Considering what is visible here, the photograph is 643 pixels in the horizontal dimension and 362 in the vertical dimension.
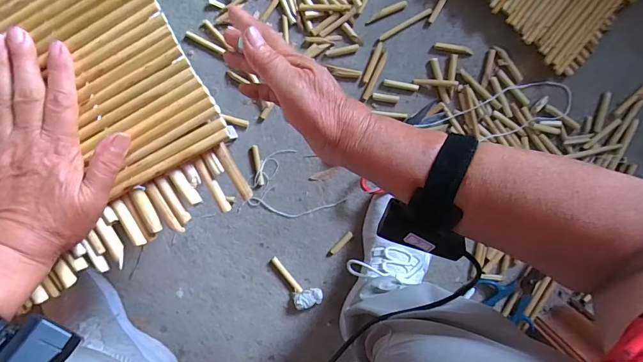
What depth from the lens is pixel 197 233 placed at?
1.905 ft

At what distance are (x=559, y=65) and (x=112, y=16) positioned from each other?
1.702 ft

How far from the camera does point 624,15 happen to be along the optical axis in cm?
52.5

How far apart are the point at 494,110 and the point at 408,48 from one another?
147mm

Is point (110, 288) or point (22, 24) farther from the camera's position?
point (110, 288)

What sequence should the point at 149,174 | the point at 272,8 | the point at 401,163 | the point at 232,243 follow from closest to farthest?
the point at 401,163 → the point at 149,174 → the point at 272,8 → the point at 232,243

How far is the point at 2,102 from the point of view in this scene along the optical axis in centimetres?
28.5

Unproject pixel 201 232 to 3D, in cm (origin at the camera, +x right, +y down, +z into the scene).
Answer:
(-17.8, 7.7, 58.1)

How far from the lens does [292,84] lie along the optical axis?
271 mm

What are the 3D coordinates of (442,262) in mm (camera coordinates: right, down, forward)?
(182, 123, 588)

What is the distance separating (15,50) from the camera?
0.929 feet

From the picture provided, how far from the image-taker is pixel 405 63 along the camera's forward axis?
534 mm

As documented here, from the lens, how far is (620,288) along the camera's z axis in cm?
21.0

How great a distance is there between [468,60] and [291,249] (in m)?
0.37

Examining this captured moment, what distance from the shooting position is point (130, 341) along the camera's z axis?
0.55 meters

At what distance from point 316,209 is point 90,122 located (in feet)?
1.09

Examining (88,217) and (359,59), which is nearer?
(88,217)

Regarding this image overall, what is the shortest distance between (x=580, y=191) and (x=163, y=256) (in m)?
0.54

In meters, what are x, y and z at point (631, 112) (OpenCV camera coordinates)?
(0.424, -0.093, 0.534)

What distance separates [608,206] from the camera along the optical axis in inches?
8.52

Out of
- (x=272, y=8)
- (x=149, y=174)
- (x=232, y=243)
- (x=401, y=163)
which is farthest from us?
(x=232, y=243)

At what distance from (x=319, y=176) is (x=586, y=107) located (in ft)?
1.25
